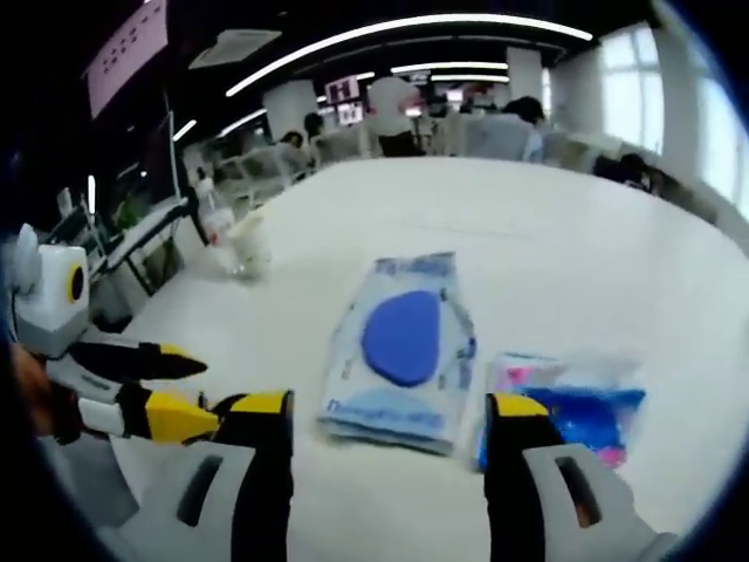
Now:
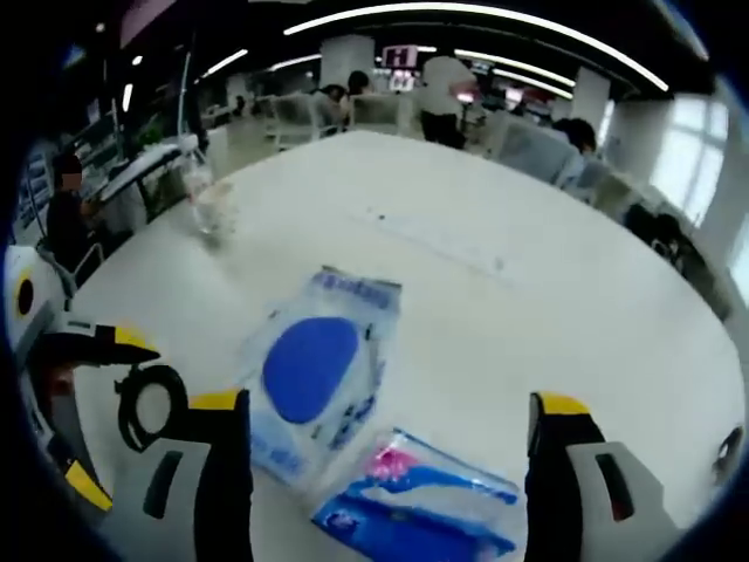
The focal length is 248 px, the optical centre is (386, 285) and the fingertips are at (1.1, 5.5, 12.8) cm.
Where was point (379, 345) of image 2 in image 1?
[457, 301]
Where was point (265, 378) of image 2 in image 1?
[368, 357]
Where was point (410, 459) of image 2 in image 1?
[530, 369]
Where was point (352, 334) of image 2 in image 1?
[431, 299]
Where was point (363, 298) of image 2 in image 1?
[424, 272]
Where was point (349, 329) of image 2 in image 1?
[426, 297]
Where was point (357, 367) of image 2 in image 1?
[447, 321]
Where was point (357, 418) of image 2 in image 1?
[470, 357]
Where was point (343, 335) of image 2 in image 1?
[424, 302]
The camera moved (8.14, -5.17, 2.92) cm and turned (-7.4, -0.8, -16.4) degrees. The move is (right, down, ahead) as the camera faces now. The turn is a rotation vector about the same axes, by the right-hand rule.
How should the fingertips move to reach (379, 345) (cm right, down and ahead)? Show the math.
Match in image 1: (457, 301)
Lens distortion: small
Without the rotation = (457, 301) rotated by (7.4, 0.8, 16.4) degrees = (457, 289)
Shift in x = 457 − 379 = 78 px
Pixels from centre = 457 − 386 = 71 px
Depth = (focal length × move right − pixels from centre × move ahead) ÷ shift = (248 × 8.14 − 71 × 2.92) ÷ 78 = (2018.72 − 207.32) ÷ 78 = 1811.4 ÷ 78 = 23.2 cm
Right of the camera ≈ -0.6 cm
Down from the camera ≈ 5.8 cm
From the fingertips = (right, down, depth) − fingertips = (-0.6, 5.8, 23.2) − (1.1, 5.5, 12.8) = (-1.7, 0.3, 10.4) cm
Is that point where the fingertips would close? no
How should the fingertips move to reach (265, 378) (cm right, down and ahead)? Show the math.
Match in image 1: (368, 357)
Lens distortion: too large to triangulate
Estimated depth ≈ 19.0 cm
Right of the camera ≈ -10.8 cm
Down from the camera ≈ 8.3 cm
From the fingertips = (right, down, depth) − fingertips = (-10.8, 8.3, 19.0) − (1.1, 5.5, 12.8) = (-11.9, 2.8, 6.2) cm
Is that point where the fingertips would close? no
